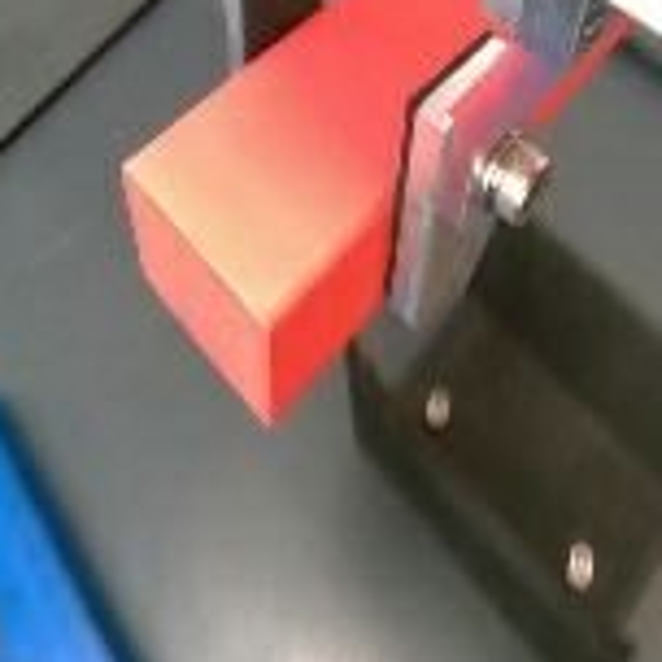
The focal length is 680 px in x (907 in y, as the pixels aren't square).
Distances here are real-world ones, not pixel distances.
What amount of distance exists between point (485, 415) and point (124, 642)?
0.17m

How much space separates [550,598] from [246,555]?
0.442 ft

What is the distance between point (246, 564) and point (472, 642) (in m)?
0.10

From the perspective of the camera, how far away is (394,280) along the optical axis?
0.455 ft

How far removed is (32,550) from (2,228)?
0.586 ft

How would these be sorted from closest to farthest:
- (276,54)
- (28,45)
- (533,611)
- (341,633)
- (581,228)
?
(276,54), (533,611), (341,633), (581,228), (28,45)

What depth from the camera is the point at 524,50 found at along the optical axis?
0.12 metres

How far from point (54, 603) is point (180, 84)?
24.4 centimetres

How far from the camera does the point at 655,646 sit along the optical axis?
0.907 ft

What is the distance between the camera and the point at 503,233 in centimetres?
31.6

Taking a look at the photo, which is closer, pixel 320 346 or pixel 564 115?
pixel 320 346

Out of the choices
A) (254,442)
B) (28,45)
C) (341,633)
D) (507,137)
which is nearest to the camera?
(507,137)

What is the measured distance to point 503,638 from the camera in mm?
283

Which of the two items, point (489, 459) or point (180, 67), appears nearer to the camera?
point (489, 459)

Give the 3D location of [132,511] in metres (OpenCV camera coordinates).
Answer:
(-0.093, 0.064, 0.316)

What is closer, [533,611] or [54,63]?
[533,611]

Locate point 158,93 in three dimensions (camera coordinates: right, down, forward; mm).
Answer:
(-104, -107, 406)

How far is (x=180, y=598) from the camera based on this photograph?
300 mm

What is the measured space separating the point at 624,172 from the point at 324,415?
7.17 inches

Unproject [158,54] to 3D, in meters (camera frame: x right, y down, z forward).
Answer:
(-0.107, -0.129, 0.418)

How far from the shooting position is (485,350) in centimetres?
32.1

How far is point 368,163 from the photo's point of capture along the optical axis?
129mm

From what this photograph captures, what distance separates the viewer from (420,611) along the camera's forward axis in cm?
28.9
